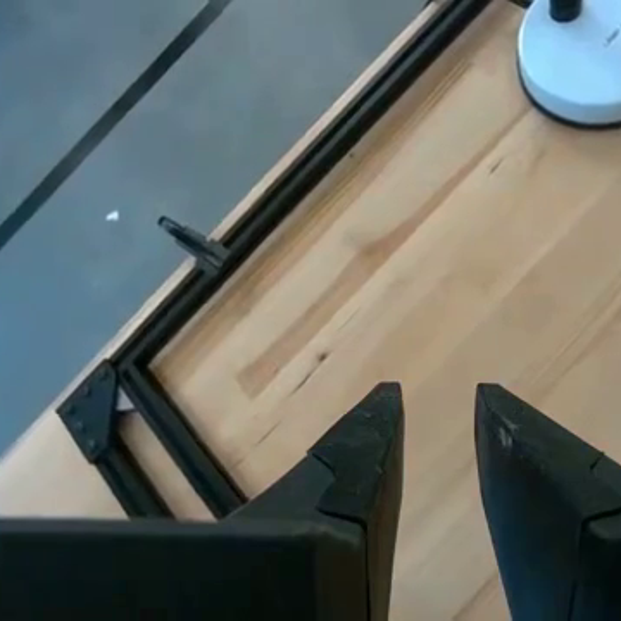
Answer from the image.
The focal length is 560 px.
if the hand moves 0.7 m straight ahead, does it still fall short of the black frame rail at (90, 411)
nope

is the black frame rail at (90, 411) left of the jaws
yep

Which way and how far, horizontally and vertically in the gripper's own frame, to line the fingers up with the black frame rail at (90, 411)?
0.258 m to the left; 0.173 m down

